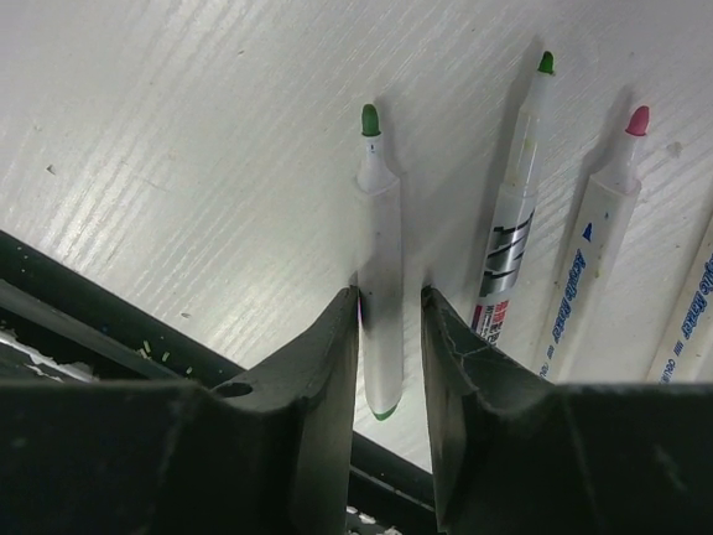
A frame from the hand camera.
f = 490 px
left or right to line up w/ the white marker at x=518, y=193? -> right
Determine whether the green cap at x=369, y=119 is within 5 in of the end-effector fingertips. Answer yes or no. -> yes
